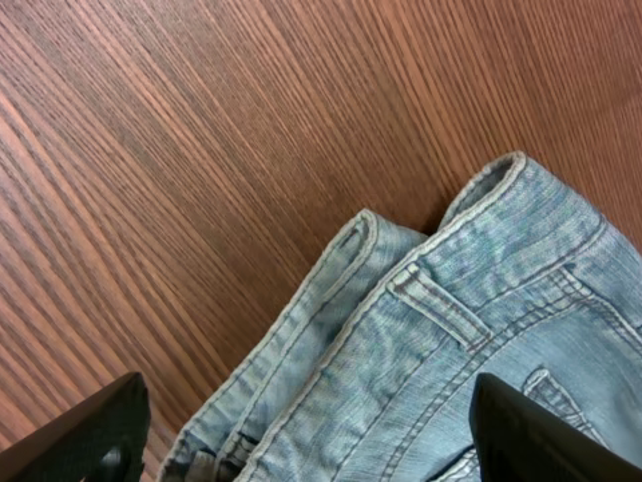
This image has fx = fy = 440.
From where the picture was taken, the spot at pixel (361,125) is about 17.2 centimeters away.
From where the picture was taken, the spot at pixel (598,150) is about 20.2 centimeters away.
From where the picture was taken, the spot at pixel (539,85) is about 18.6 centimeters away.
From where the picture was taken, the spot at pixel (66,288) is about 16.3 centimeters away.
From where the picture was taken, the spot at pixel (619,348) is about 17.8 centimeters away.
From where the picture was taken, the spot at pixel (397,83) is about 17.1 centimeters away.
